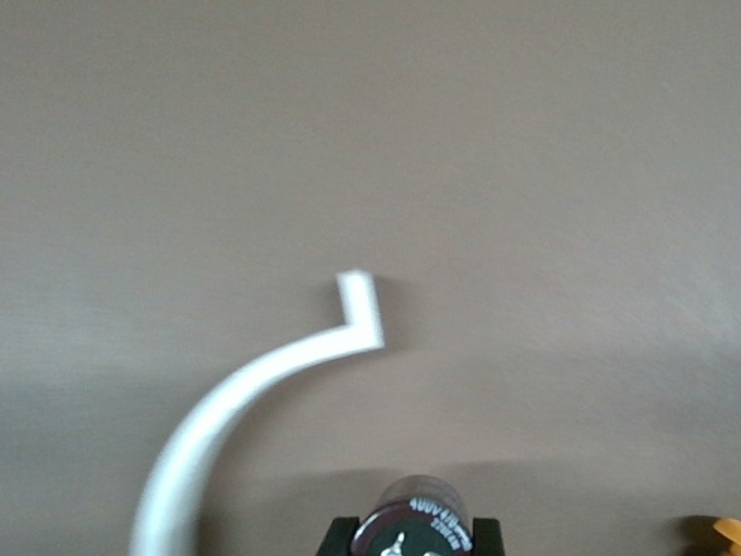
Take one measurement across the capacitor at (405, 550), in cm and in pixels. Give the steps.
True size ≈ 3.0 cm
Endpoints: (349, 550), (473, 550)
Size in pixels = 473 − 349 = 124 px
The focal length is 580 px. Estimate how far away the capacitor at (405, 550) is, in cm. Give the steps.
Depth = focal length × true size / size in pixels = 580 × 3.0 / 124 = 14.0 cm
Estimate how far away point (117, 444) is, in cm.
20.1
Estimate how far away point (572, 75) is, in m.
0.218
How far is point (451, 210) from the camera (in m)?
0.213
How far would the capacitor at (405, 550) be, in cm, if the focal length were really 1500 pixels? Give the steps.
Depth = focal length × true size / size in pixels = 1500 × 3.0 / 124 = 36.3 cm
